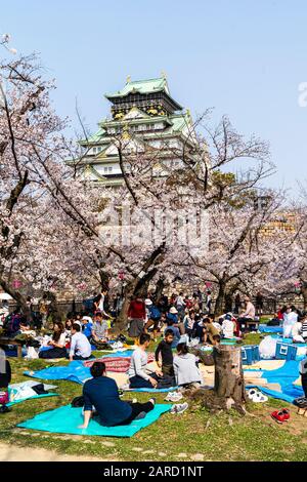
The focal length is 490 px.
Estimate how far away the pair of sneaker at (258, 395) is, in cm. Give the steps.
Edge pixels: (247, 390), (264, 402)
Actual span across the view ≈ 36.7 cm
Apparent span = √((264 - 247)² + (402 - 390)²) = 21 px
Depth = focal length × actual span / apparent span = 490 × 36.7 / 21 = 856.3 cm
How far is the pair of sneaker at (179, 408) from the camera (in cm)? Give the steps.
Edge pixels: (170, 410), (188, 406)
Actual span across the view ≈ 30.0 cm
Apparent span = √((188 - 170)² + (410 - 406)²) = 18 px
Depth = focal length × actual span / apparent span = 490 × 30.0 / 18 = 816.7 cm
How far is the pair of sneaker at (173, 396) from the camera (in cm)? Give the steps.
Edge pixels: (164, 398), (182, 398)
Actual span across the view ≈ 32.6 cm
Apparent span = 182 - 164 = 18 px
Depth = focal length × actual span / apparent span = 490 × 32.6 / 18 = 887.4 cm
